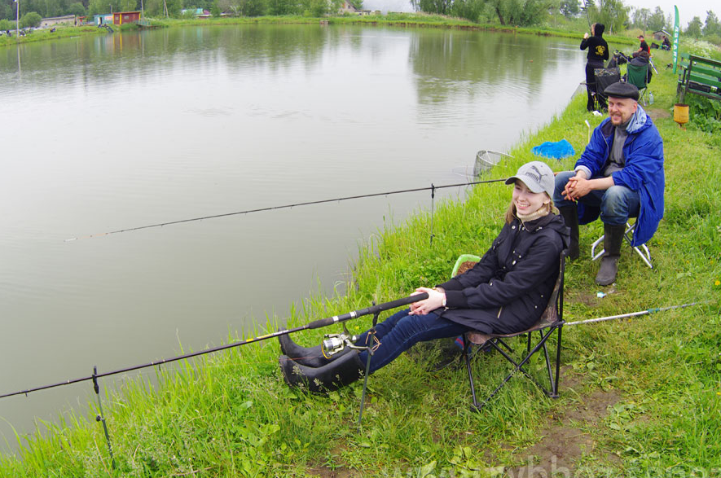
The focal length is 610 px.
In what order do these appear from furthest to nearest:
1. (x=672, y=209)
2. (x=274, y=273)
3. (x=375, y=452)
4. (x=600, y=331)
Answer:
(x=274, y=273)
(x=672, y=209)
(x=600, y=331)
(x=375, y=452)

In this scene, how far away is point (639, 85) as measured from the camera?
1159 centimetres

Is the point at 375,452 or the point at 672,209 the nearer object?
the point at 375,452

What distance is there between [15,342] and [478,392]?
14.4 feet

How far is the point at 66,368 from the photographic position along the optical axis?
5226 millimetres

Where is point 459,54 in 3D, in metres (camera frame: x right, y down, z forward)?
(5.09, -9.46, 31.00)

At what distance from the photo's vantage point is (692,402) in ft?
9.94

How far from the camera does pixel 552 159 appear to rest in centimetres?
779

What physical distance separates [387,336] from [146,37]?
50314 millimetres

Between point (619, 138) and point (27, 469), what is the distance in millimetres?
4363

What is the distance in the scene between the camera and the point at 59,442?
3.42m

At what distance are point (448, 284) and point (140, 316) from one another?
11.9ft

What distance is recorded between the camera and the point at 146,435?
3.21 metres

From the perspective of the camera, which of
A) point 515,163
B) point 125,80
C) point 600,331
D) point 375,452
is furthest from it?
point 125,80

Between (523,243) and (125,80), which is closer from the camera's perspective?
(523,243)

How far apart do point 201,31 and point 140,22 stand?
14.7 meters

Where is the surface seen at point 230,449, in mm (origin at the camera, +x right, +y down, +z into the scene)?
(-635, 1035, 3053)

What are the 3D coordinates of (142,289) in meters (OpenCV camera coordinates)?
(-2.26, 0.52, 6.44)

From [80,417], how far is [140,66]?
25209 mm

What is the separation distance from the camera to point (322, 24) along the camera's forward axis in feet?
220

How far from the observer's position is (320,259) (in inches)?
275

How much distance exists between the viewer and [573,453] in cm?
292

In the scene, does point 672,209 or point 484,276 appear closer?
point 484,276
